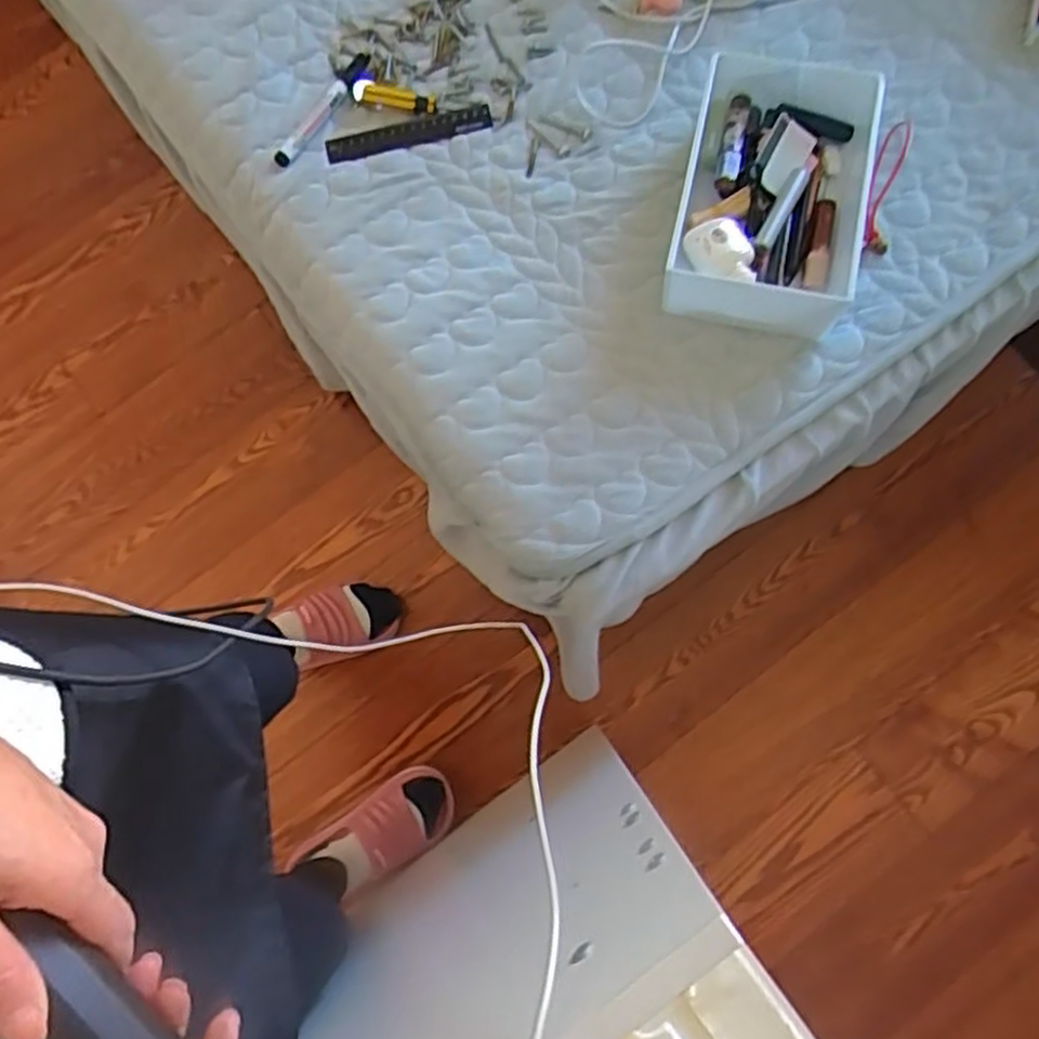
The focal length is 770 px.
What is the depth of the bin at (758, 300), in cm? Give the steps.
Edges: (794, 60), (749, 328)
True span ≈ 23.0 cm
Span in pixels = √((794 − 749)² + (328 − 60)²) = 272 px
Depth = focal length × true span / span in pixels = 770 × 23.0 / 272 = 65.1 cm
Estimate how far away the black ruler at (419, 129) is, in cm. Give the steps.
Edges: (326, 151), (491, 115)
True span ≈ 15.8 cm
Span in pixels = √((491 − 326)² + (151 − 115)²) = 169 px
Depth = focal length × true span / span in pixels = 770 × 15.8 / 169 = 72.0 cm
